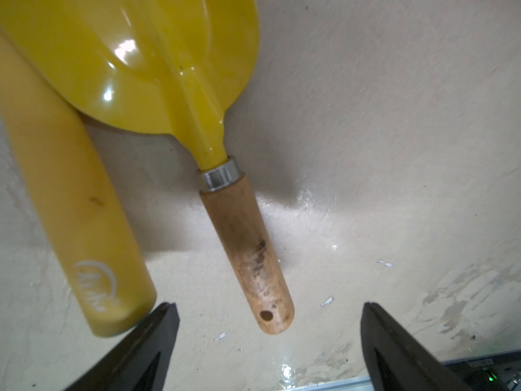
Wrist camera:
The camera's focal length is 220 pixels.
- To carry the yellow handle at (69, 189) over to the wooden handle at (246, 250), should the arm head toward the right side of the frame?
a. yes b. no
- a
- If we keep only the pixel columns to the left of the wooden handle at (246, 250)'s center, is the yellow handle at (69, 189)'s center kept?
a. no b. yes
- b
